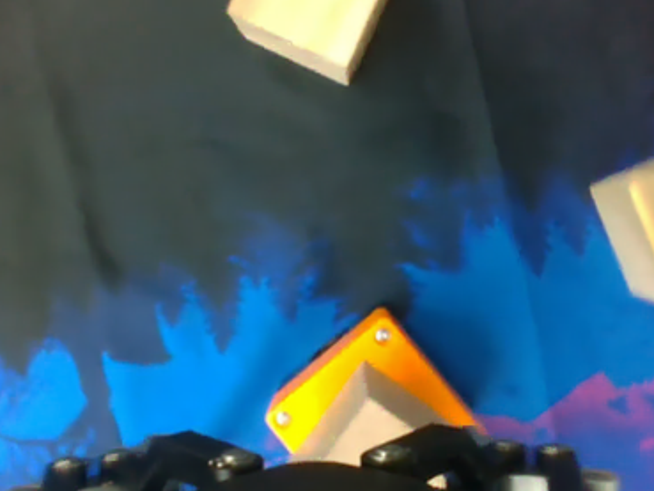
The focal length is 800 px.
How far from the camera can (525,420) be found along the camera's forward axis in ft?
1.39

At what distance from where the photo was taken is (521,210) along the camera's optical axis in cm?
41.7

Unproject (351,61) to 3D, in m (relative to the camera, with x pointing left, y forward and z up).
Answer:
(-0.011, 0.364, 0.085)

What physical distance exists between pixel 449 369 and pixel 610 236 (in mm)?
108

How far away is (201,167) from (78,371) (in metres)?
0.13

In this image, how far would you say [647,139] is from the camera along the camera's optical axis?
1.354ft

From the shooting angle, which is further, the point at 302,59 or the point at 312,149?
the point at 312,149

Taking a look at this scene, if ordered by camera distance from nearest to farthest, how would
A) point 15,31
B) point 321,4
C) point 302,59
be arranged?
point 321,4 < point 302,59 < point 15,31

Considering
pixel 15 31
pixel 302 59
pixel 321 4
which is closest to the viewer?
pixel 321 4

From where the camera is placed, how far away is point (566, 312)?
419 millimetres

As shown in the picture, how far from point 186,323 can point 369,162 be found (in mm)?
128

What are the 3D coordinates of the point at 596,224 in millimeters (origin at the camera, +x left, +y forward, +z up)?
(-140, 416, 11)

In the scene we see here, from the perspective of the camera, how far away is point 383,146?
1.366 feet

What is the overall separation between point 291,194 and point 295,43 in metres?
0.09

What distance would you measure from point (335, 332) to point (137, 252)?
0.11 metres

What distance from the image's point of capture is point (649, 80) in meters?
0.41

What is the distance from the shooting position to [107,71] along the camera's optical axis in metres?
0.42

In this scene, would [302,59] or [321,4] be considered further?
[302,59]

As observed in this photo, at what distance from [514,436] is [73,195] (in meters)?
0.26

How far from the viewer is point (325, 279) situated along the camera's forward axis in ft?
1.38

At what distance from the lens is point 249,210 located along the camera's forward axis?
0.42m

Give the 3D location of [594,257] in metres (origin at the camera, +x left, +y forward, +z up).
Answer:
(-0.139, 0.417, -0.006)

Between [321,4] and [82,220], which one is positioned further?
[82,220]
